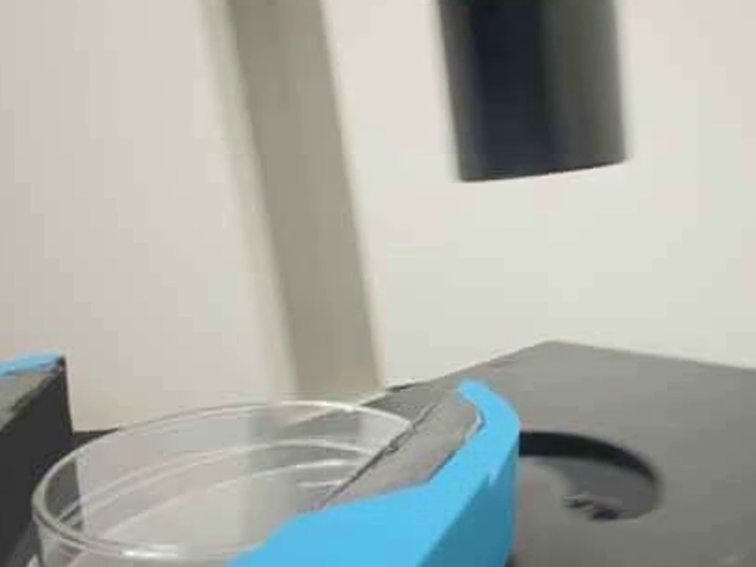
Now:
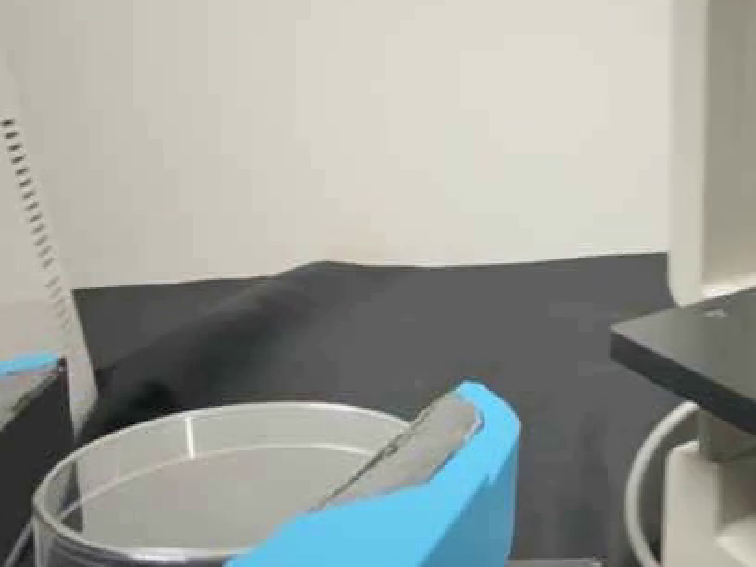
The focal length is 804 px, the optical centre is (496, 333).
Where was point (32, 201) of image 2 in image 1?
out of view
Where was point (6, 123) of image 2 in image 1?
out of view
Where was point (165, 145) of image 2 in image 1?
out of view
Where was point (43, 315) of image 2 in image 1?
out of view
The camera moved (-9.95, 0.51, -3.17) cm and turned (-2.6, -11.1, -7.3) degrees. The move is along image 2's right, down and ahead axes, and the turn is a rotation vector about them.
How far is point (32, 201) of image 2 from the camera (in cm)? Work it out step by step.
Match in image 1: out of view, so can't triangulate
Depth ≈ 55.7 cm
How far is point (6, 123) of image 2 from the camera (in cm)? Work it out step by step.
Match in image 1: out of view, so can't triangulate
Depth ≈ 52.6 cm
